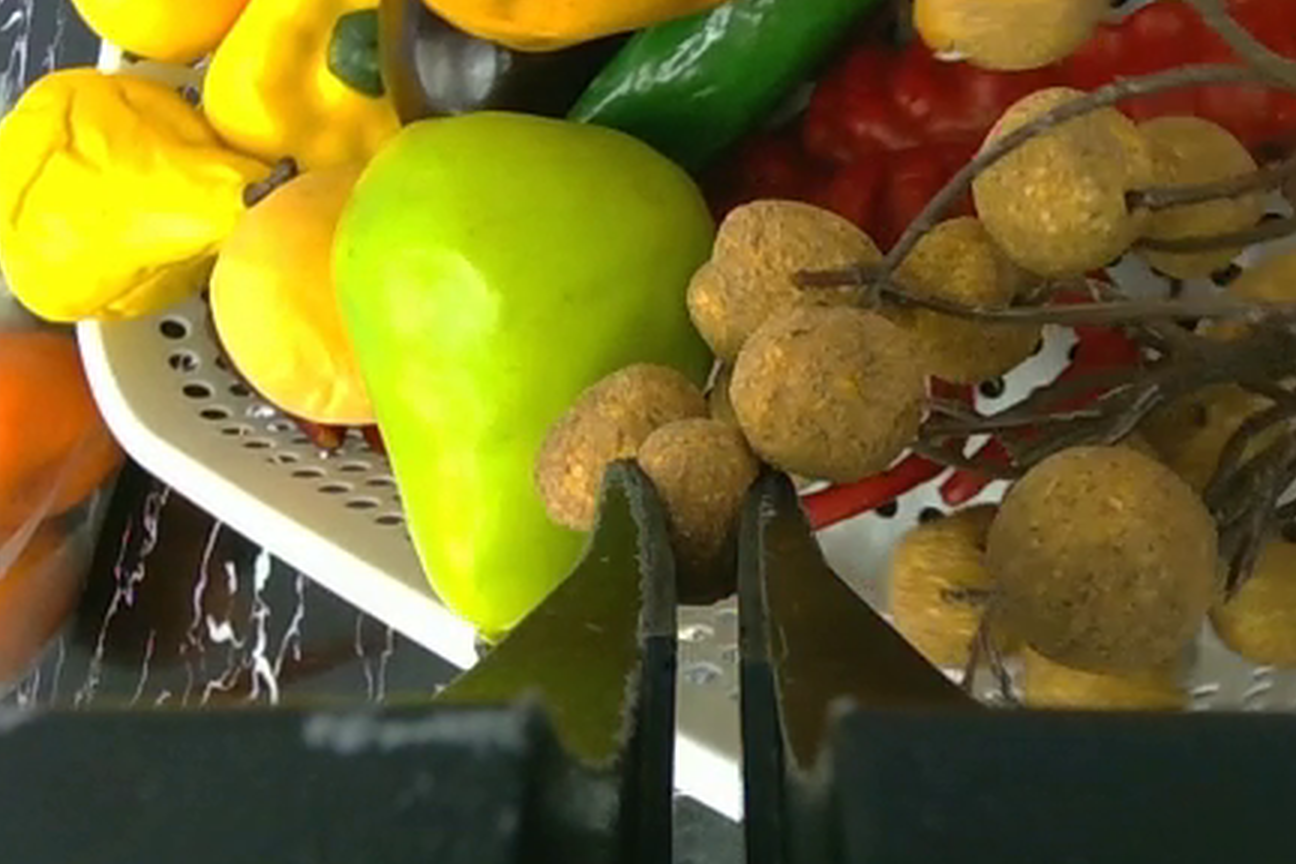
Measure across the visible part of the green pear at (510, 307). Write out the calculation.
Real size: about 6.8 cm
Opposite edges: (396, 477), (626, 137)
Size in the image = sqrt((626 - 396)^2 + (477 - 137)^2) = 410 px
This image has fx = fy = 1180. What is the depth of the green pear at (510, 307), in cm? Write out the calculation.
Distance from the camera = focal length * real size / size in the image = 1180 * 6.8 / 410 = 19.6 cm
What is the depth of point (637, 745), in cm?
8.1
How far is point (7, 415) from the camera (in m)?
0.398
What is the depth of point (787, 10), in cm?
21.6
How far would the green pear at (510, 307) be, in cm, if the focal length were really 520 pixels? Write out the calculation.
Distance from the camera = focal length * real size / size in the image = 520 * 6.8 / 410 = 8.6 cm
